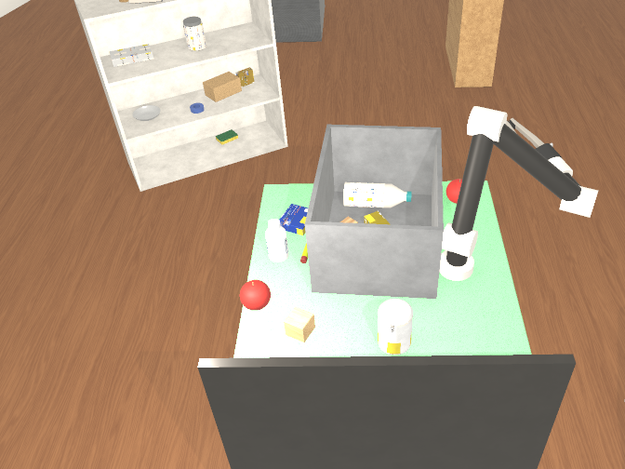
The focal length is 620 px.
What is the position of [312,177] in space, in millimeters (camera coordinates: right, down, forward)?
(-1, -276, 2977)

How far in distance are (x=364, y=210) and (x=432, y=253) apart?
1.263 ft

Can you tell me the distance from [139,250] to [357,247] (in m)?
1.55

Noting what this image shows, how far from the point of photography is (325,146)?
5.122ft

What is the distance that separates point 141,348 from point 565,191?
5.205ft

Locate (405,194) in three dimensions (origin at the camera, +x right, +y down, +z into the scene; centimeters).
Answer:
(25.5, -10.8, 167.0)

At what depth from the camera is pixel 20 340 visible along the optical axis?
7.742ft

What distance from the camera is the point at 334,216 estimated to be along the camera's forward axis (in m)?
1.69

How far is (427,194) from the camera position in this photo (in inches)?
68.18

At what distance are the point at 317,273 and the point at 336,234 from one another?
5.26 inches

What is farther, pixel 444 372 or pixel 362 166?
pixel 362 166

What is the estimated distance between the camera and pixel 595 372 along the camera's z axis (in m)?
2.06

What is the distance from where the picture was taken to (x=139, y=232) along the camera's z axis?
2.77m

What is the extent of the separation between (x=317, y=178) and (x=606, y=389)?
1290 millimetres

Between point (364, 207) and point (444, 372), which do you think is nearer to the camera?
point (444, 372)

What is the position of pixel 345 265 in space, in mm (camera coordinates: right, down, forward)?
(76, 71, 1417)

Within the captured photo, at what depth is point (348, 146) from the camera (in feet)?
5.45

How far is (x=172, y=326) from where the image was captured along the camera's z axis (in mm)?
2355

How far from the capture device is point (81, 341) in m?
2.33

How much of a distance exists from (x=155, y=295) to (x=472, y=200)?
1500mm

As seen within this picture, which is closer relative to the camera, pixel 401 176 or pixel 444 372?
pixel 444 372
